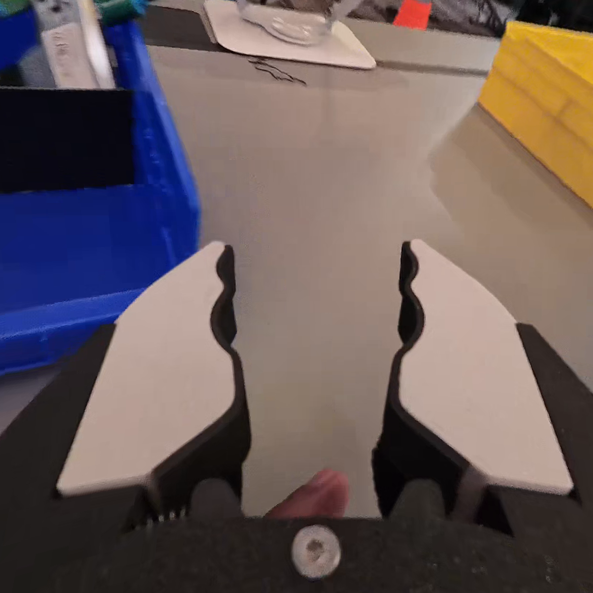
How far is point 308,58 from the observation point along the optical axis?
512 millimetres

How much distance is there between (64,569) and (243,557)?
2.4 cm

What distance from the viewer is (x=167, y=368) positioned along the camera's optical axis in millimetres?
82

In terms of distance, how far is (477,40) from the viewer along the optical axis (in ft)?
2.417

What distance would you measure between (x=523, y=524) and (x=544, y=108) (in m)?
0.556

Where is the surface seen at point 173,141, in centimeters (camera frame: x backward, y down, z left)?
(-19.5, -7.7, 5.9)

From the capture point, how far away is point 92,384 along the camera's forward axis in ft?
0.261

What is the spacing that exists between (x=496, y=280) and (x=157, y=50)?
441mm

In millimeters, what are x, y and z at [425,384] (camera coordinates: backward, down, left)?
(-75, 16, -25)

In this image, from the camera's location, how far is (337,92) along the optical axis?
481mm

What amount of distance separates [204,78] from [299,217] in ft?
0.747

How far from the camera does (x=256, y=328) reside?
0.853 feet

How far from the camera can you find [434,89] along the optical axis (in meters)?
0.552

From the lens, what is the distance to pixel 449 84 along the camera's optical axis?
1.892 ft

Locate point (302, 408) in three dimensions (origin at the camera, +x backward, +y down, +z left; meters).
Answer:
(-0.235, 0.063, -0.005)

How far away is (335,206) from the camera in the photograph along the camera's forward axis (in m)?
0.348

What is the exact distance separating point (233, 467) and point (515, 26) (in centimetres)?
63.1
